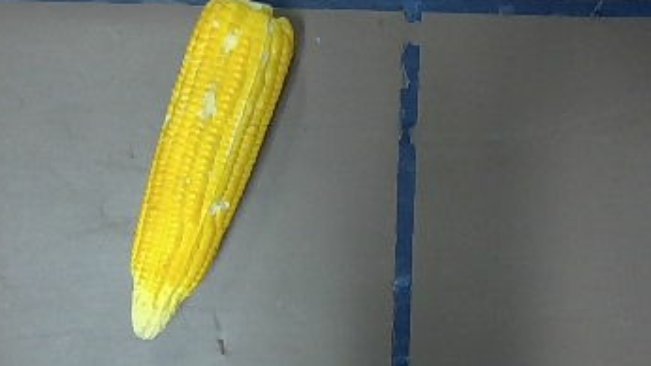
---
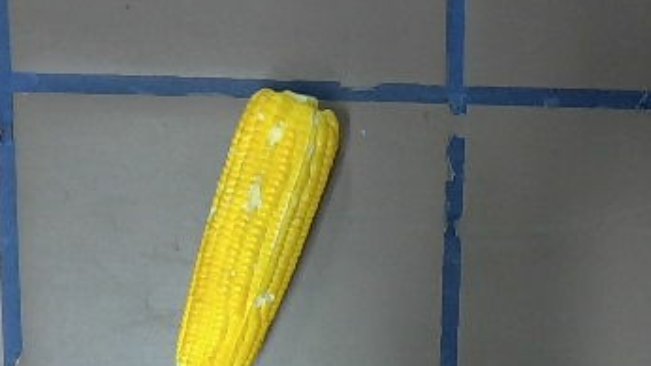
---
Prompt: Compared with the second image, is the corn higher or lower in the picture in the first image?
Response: higher

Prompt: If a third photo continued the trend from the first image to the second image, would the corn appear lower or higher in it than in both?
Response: lower

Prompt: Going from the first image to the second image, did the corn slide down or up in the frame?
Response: down

